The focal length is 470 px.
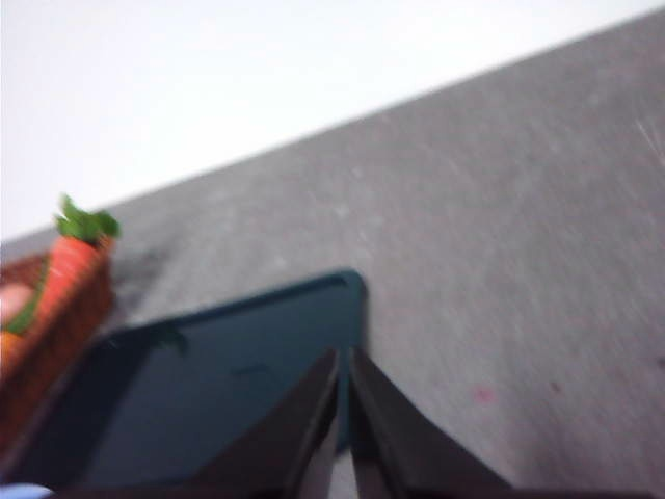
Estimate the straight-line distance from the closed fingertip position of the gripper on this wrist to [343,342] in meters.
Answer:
0.20

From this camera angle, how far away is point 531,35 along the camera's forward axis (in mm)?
634

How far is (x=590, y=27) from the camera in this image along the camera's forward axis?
62.5cm

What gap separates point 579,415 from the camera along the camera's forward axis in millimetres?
224

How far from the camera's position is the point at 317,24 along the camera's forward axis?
640 millimetres

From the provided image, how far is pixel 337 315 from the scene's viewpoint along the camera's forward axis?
347 millimetres

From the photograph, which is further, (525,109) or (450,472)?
(525,109)

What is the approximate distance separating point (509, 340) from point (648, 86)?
0.35 metres

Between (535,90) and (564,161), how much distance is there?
187 millimetres

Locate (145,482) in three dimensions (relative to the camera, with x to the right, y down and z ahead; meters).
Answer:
(-0.117, 0.141, 0.283)

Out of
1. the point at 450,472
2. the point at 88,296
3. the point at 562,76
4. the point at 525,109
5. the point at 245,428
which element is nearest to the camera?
the point at 450,472

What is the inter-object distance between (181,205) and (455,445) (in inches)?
26.07

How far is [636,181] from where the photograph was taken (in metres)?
0.35

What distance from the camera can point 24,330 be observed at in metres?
0.48

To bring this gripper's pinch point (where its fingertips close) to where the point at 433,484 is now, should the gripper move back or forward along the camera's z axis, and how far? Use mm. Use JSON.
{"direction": "back", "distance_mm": 59}

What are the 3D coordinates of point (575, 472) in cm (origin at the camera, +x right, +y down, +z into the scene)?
(10.2, 9.8, 20.5)

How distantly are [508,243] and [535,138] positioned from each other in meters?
0.17

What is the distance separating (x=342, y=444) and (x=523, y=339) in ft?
0.39

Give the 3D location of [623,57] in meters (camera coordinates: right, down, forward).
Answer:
(0.322, -0.217, 0.534)

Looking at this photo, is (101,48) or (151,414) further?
(101,48)

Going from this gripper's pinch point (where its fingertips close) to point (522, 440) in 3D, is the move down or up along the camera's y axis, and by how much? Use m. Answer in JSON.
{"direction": "down", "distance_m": 0.062}

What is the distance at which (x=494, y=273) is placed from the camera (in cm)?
32.4

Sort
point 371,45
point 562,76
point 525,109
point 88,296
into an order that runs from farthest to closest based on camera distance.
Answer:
point 371,45 > point 562,76 > point 525,109 > point 88,296

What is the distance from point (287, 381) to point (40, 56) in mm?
658

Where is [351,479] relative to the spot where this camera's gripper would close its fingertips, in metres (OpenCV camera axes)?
(0.005, 0.089, 0.118)

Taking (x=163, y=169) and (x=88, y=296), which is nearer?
(x=88, y=296)

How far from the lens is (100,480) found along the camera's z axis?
29.8 cm
